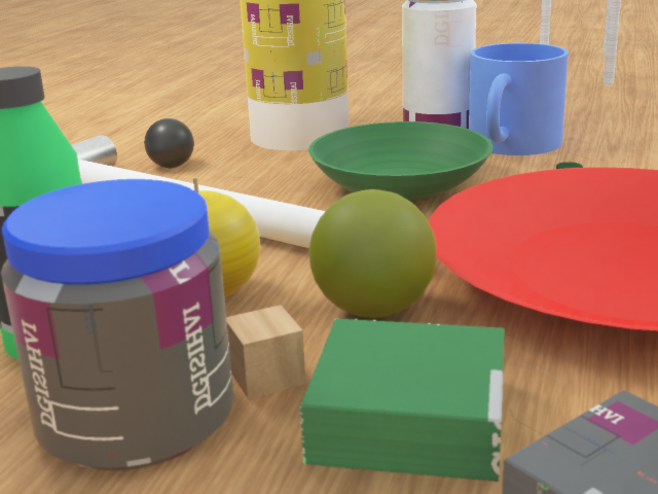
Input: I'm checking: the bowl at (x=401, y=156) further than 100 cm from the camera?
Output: no
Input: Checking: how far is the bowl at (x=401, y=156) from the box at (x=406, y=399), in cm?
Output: approx. 37.4 cm
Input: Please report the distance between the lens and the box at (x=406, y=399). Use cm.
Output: approx. 34.7 cm
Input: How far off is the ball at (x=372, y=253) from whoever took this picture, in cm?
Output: approx. 43.2 cm
